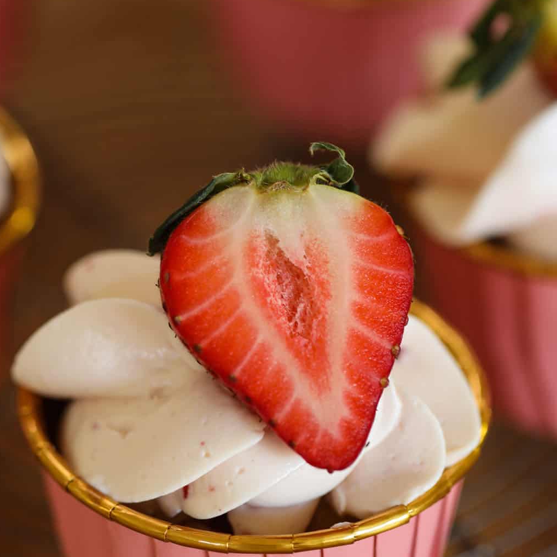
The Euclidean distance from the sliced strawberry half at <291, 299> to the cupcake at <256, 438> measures 19 mm.
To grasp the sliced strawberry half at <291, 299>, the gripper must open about 32 mm.
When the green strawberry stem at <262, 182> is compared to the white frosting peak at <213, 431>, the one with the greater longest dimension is the white frosting peak.
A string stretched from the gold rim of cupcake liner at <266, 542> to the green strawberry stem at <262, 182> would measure 48 mm.
